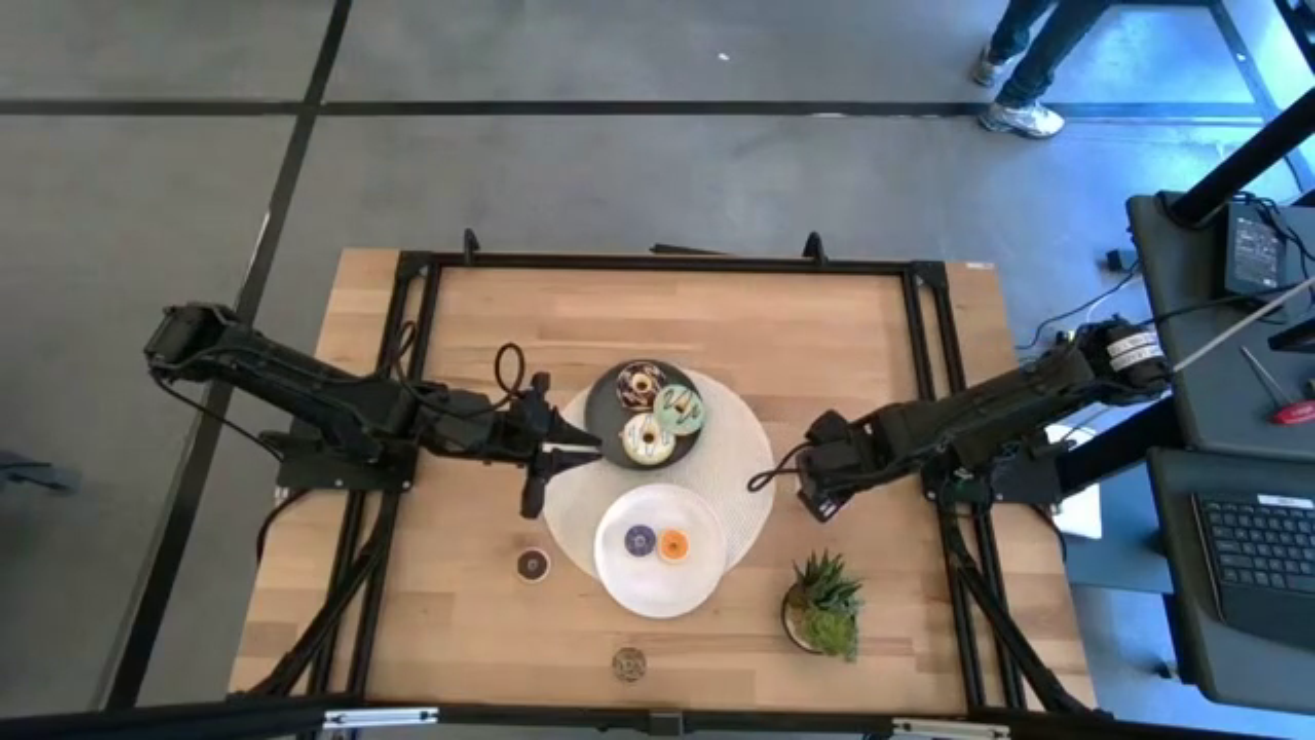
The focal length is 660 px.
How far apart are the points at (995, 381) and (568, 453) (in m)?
0.500
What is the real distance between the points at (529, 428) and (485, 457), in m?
0.086
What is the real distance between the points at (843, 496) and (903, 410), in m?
0.207
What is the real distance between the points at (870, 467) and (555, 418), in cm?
38.7
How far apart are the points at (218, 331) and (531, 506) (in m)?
0.413
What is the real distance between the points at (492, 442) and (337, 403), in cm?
17.6
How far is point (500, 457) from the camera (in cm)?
79.3
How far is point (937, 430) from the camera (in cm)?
73.2
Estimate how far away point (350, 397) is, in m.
0.745
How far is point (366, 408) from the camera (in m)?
0.747
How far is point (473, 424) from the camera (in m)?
0.708
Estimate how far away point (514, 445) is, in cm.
77.1
